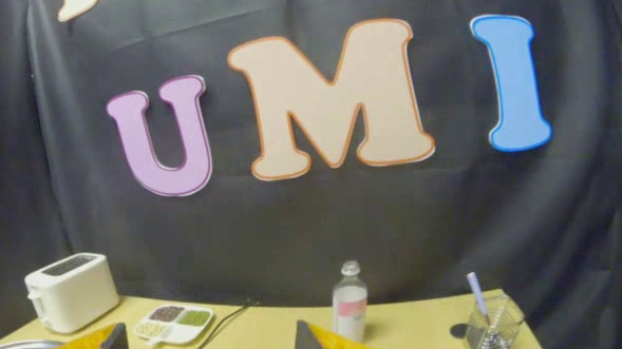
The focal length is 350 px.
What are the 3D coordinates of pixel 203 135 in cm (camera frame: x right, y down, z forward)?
(-22.9, -9.8, 69.9)

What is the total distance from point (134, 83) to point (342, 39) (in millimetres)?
492

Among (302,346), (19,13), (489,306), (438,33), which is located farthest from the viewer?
(19,13)

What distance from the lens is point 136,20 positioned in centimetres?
68.0

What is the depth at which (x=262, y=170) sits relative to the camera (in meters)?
0.696

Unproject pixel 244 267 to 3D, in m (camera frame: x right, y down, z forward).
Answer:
(-0.147, 0.245, 0.746)

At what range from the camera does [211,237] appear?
2.428ft

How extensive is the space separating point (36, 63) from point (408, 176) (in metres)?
1.098

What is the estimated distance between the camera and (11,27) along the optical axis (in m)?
0.673

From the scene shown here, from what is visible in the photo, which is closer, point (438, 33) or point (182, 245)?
point (438, 33)

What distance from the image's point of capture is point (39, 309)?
46.4 cm

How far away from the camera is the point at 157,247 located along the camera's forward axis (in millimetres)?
763

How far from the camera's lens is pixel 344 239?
0.706 meters

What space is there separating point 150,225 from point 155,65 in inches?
17.52

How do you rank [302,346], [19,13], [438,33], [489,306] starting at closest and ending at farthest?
1. [302,346]
2. [489,306]
3. [438,33]
4. [19,13]

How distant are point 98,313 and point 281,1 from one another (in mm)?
895

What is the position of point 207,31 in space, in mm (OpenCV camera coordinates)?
(-207, -365, 662)

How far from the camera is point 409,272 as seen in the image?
707 millimetres

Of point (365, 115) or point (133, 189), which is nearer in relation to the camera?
point (365, 115)

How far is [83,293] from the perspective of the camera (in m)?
0.563

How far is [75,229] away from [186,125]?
50.6 centimetres

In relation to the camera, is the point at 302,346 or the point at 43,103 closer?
the point at 302,346

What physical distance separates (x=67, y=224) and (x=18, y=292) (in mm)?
286
